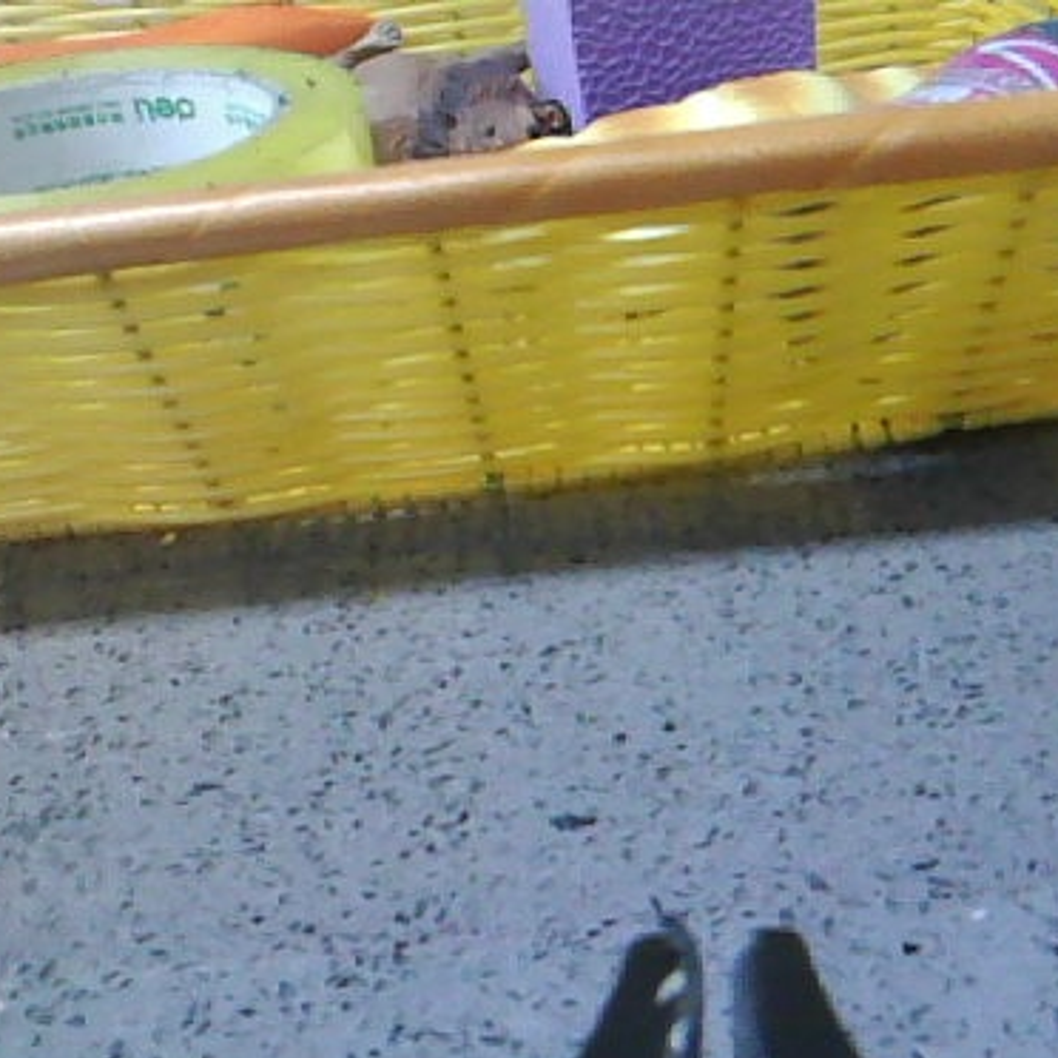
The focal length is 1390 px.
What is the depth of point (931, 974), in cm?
16.7
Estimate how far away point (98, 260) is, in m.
0.184
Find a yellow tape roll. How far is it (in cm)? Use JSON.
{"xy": [92, 126], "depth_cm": 30.5}
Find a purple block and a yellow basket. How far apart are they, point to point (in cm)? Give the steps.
Purple block: at (604, 55), depth ≈ 32.0 cm
Yellow basket: at (811, 285), depth ≈ 20.6 cm
Gap in the image plane ≈ 9.1 cm
Depth gap = 32.0 − 20.6 = 11.4 cm
Total distance = √(gap in the image plane² + depth gap²) = √(9.1² + 11.4²) = 14.6 cm
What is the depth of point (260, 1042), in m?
0.165
